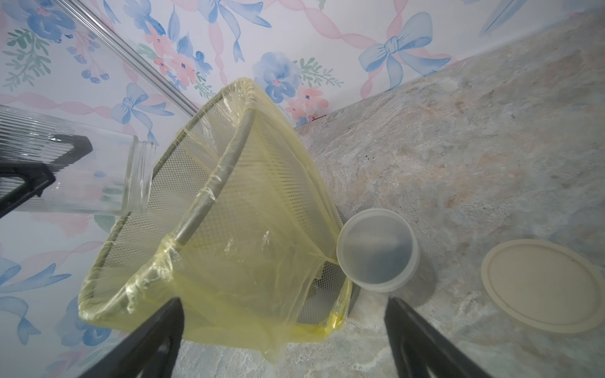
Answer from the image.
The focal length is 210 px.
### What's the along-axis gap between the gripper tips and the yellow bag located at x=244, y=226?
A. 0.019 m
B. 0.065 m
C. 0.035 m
B

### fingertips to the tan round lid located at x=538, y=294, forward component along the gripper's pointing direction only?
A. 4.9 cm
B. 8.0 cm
B

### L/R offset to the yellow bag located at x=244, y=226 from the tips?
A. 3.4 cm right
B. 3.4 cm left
B

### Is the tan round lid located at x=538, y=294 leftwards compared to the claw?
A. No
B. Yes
A

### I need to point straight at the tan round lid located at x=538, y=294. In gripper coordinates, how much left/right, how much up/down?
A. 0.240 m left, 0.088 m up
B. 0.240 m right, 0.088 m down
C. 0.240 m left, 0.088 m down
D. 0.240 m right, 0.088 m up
B

